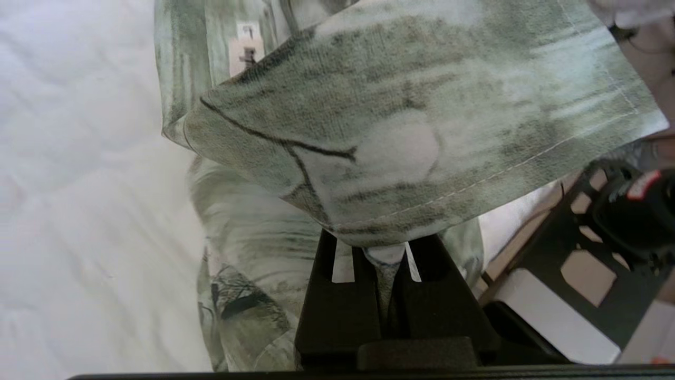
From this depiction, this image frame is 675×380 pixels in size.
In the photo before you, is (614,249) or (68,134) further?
(614,249)

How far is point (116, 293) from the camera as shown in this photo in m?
0.278

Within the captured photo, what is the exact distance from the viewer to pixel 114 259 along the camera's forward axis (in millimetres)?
284

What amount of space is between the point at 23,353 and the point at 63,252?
0.077 metres

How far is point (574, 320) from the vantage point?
0.416 m

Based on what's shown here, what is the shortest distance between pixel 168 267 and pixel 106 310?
0.179ft

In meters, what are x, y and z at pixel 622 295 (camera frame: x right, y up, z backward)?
(0.367, -0.127, -0.434)

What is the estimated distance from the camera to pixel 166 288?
290 mm

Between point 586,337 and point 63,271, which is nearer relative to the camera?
point 63,271

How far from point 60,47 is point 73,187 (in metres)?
0.108

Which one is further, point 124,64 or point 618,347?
point 618,347

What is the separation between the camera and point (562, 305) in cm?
42.2

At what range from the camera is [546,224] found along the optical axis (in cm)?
44.8

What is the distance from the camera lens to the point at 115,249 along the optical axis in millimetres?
286

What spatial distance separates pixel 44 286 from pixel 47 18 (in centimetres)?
21.0

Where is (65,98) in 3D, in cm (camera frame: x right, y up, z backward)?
(-20.8, 7.5, -26.1)

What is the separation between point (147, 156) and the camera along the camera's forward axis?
0.948ft

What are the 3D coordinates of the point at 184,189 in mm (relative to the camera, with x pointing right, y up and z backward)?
(-134, 6, -303)

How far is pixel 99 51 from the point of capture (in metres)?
0.269

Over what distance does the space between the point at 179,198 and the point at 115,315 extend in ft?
0.346

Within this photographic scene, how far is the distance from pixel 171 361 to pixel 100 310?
71 mm
